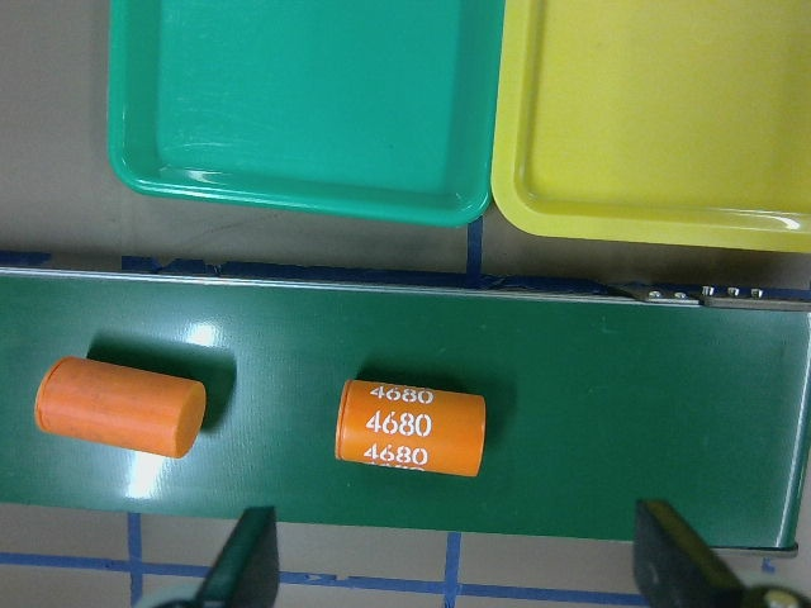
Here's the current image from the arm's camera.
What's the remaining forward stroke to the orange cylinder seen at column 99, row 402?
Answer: 6.4 inches
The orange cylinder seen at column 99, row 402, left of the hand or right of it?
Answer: left
